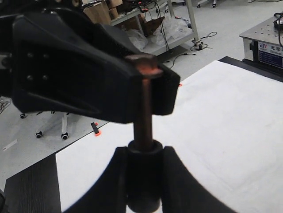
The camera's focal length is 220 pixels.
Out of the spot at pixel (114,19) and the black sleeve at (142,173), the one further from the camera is the spot at pixel (114,19).
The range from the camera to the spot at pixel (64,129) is 73.6 inches.
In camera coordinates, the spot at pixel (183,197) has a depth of 3.0 inches.
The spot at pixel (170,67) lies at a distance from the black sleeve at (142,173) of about 85.0 inches.
